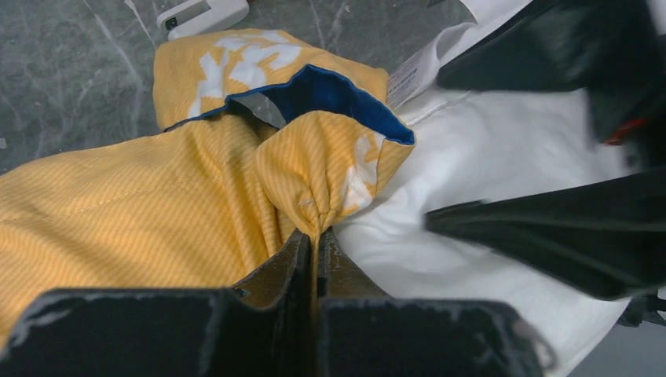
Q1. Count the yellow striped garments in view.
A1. One

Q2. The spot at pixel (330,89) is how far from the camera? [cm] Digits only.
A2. 15.0

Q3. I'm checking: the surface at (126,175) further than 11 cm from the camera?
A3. yes

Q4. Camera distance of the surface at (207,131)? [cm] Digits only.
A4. 17.8

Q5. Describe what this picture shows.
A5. A dark gripper pinches a piece of yellow striped fabric with white print and a blue inner edge, beside white material on a dark gray surface with light streaks.

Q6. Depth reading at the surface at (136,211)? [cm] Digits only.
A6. 16.7

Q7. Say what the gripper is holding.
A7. Yellow striped fabric

